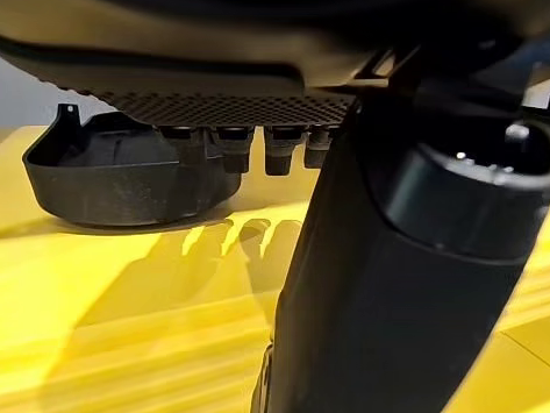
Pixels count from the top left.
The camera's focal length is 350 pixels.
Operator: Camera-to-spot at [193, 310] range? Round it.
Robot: 15 centimeters
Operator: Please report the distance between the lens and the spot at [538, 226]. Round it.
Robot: 7 centimeters
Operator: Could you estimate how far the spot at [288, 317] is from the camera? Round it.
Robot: 9 centimeters
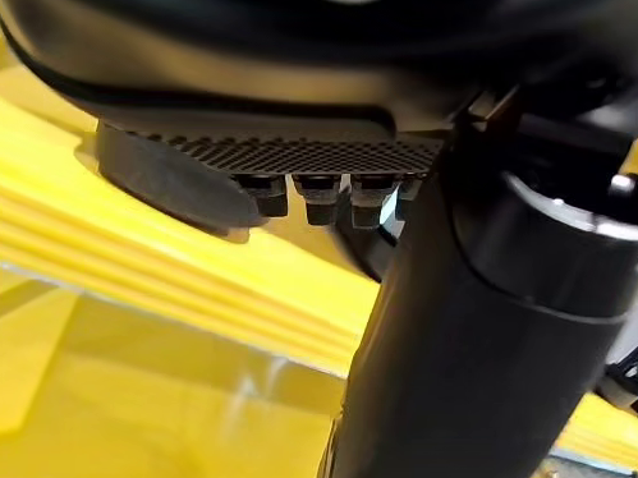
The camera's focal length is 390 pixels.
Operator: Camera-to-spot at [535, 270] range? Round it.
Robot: 6 centimeters
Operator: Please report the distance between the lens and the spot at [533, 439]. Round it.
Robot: 7 centimeters
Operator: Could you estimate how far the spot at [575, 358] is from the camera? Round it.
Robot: 6 centimeters
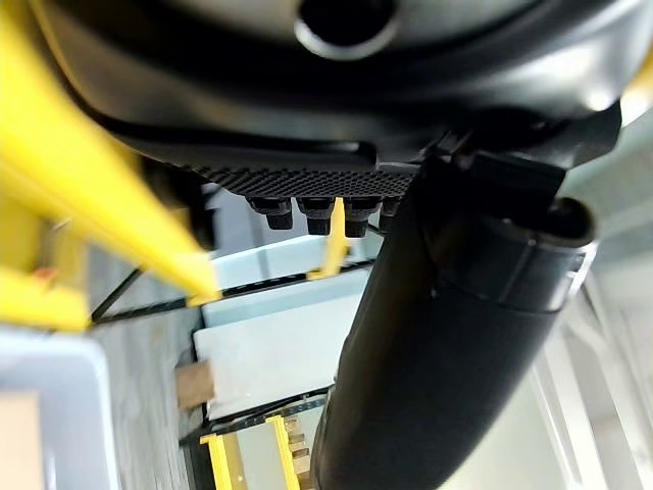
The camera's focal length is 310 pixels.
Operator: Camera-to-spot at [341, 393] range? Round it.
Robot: 9 centimeters
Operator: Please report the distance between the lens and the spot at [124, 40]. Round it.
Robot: 5 centimeters
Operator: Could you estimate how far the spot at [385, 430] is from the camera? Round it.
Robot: 8 centimeters
